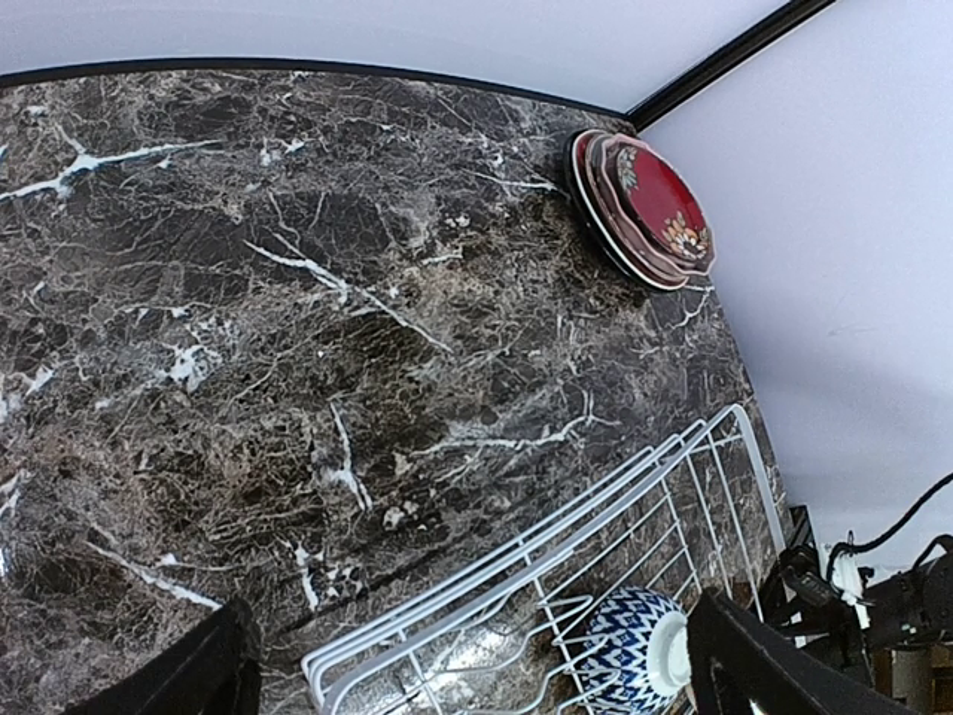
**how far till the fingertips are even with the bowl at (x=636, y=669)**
Approx. 129 mm.

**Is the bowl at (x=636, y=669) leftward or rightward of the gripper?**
Right.

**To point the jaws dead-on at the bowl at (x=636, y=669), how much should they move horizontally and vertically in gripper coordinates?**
Right 121 mm; down 241 mm.

